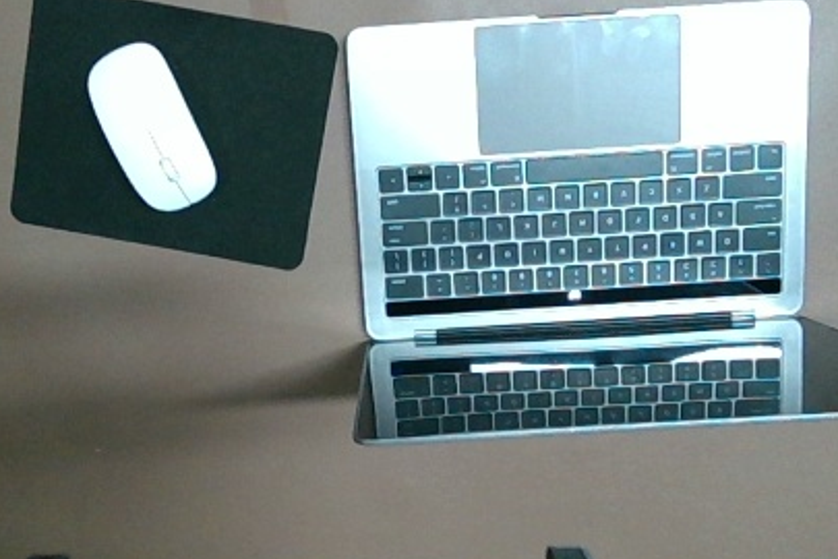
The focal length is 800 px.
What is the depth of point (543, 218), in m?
0.544
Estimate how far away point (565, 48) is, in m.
0.527
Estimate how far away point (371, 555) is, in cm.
59.1
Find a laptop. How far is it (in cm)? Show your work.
Pixel: (580, 183)
Endpoints: (359, 234), (803, 206)
Apparent size = √((803 − 359)² + (234 − 206)²) = 445 px
True size ≈ 30.1 cm
Depth = focal length × true size ÷ apparent size = 800 × 30.1 ÷ 445 = 54.1 cm
